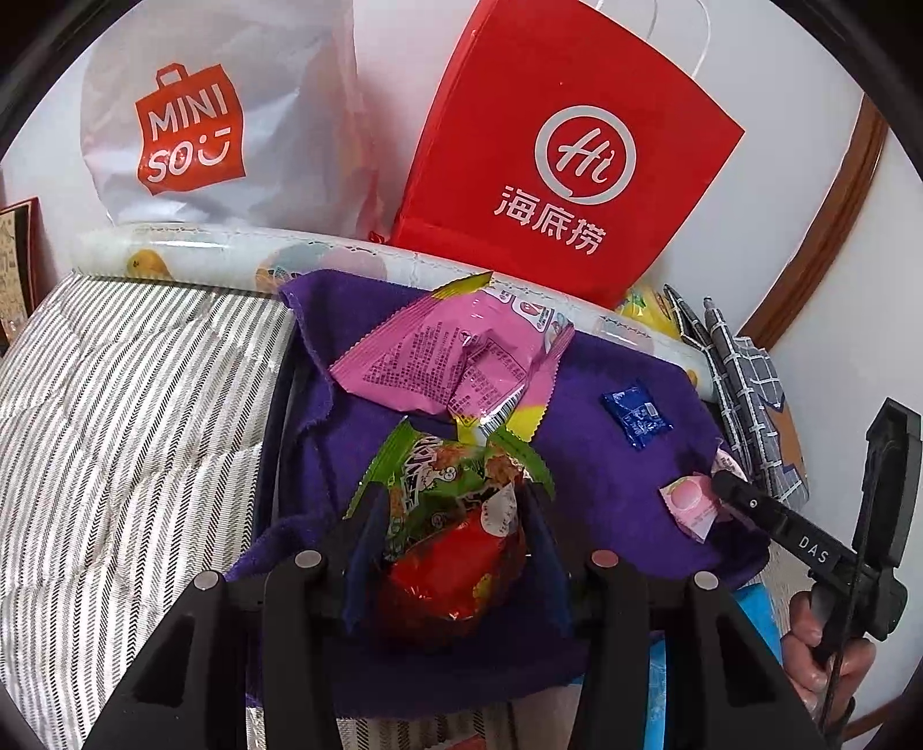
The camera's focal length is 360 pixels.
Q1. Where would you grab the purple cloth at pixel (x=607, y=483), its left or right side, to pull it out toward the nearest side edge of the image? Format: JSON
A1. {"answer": "right"}

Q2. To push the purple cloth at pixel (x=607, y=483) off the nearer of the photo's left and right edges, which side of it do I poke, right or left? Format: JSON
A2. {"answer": "left"}

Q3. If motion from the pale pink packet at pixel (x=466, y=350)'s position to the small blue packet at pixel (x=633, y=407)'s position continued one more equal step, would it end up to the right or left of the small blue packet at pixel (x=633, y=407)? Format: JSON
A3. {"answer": "right"}

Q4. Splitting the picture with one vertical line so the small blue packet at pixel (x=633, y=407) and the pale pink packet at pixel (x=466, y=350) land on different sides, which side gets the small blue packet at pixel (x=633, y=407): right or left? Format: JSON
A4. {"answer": "right"}

